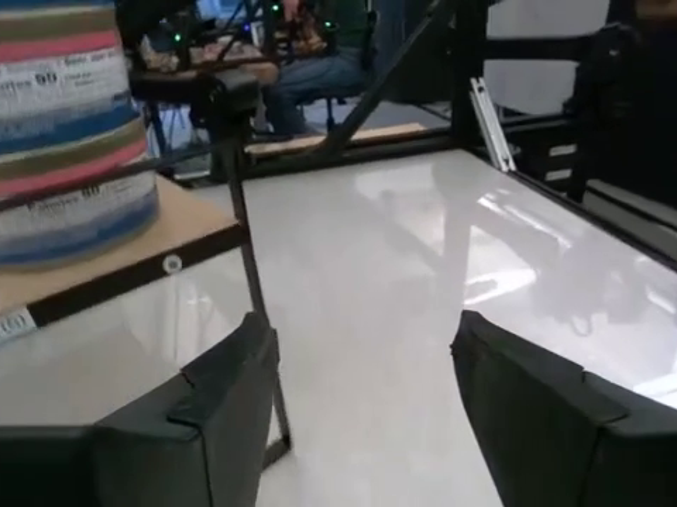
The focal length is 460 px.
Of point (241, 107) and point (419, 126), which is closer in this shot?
point (241, 107)

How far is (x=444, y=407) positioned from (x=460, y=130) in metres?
0.54

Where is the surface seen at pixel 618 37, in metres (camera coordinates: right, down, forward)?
(0.420, -0.325, 0.698)

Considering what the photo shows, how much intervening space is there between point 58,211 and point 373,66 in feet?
7.28

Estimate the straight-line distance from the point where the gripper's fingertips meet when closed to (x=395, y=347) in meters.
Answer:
0.24

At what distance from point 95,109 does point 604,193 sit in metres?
2.85

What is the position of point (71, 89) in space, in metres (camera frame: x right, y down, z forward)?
(-0.089, -0.054, 0.147)

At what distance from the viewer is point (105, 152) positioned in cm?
16.0

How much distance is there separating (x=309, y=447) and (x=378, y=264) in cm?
21.4

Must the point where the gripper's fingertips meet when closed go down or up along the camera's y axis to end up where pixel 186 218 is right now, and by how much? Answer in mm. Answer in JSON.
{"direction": "up", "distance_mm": 35}

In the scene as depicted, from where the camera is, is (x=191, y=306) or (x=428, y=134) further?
(x=428, y=134)

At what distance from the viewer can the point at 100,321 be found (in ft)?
1.26

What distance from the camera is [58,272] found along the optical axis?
0.16 m

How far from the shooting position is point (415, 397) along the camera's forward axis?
296mm

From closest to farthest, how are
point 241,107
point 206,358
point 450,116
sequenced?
point 206,358 < point 241,107 < point 450,116

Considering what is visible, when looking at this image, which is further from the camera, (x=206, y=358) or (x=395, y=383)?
(x=395, y=383)

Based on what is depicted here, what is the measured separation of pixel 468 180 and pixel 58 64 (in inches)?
21.64

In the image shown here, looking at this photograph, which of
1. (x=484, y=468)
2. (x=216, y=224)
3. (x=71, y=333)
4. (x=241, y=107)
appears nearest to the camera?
(x=216, y=224)

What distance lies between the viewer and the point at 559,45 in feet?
2.38

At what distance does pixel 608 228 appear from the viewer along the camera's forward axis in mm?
484

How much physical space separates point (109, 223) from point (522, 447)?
6.09 inches

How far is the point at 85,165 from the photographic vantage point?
0.513 feet

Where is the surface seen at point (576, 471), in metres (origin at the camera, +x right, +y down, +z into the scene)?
(0.033, 0.030, 0.063)

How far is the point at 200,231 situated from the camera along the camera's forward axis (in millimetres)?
184

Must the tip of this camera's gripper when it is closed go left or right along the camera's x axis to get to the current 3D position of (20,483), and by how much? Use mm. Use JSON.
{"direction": "left", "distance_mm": 32}

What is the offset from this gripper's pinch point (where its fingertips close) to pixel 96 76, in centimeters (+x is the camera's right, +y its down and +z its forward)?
(-8.9, -8.1, 4.4)

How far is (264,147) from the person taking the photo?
2.393 ft
